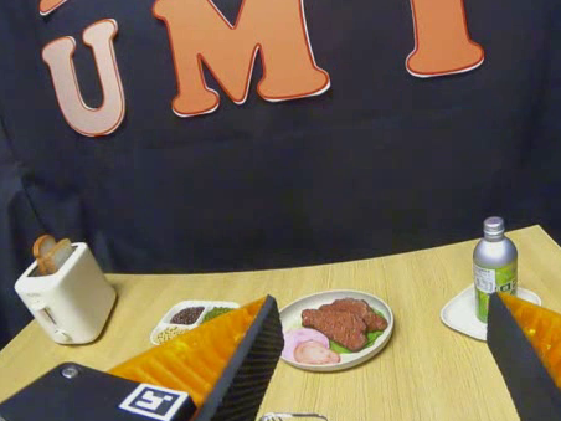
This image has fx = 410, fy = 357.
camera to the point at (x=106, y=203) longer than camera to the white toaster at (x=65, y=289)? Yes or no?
Yes.
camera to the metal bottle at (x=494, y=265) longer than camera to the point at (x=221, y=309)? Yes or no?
No.
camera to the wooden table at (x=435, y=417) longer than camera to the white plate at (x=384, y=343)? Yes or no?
No.
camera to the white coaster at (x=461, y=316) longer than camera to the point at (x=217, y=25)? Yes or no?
No.
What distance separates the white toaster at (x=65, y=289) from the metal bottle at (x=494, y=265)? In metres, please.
Approx. 0.700m.
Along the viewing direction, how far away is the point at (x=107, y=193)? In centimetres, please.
Approx. 100.5cm.
